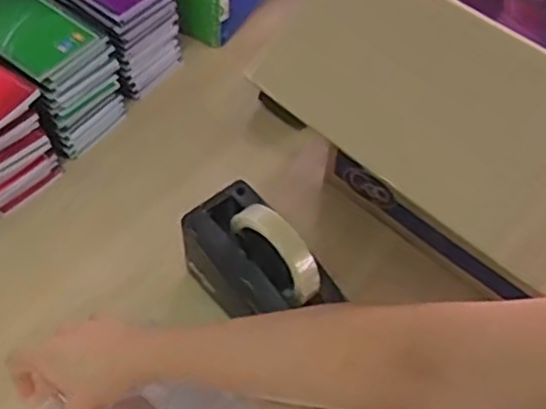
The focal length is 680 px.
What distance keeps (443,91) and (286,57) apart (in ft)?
0.386

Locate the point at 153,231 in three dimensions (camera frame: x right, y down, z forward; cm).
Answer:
(-14.4, 3.3, 81.6)

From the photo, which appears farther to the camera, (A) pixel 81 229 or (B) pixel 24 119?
(A) pixel 81 229

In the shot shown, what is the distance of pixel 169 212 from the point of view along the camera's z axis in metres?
0.817

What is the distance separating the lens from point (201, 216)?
0.639 m

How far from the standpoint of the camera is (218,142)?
31.82 inches

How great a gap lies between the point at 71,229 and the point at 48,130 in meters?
0.118

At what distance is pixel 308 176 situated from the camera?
2.629 feet

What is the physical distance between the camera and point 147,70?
2.794ft

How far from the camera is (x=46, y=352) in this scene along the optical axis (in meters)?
0.542

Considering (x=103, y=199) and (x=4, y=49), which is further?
(x=103, y=199)

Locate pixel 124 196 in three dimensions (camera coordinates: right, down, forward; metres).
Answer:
(-0.178, -0.010, 0.806)

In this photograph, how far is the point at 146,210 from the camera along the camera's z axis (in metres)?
0.812

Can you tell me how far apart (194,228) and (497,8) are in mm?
392

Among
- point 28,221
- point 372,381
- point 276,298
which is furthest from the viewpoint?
point 28,221

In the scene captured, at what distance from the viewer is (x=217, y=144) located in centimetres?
80.9

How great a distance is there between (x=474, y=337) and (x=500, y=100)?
148 millimetres

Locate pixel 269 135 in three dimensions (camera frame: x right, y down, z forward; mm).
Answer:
(-4, -81, 804)

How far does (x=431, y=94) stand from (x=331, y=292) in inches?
9.60

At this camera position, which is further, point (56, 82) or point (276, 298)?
point (56, 82)

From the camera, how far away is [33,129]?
708 mm

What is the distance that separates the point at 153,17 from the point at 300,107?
38.7 cm

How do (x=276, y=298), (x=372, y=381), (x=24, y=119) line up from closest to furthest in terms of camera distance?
(x=372, y=381), (x=276, y=298), (x=24, y=119)
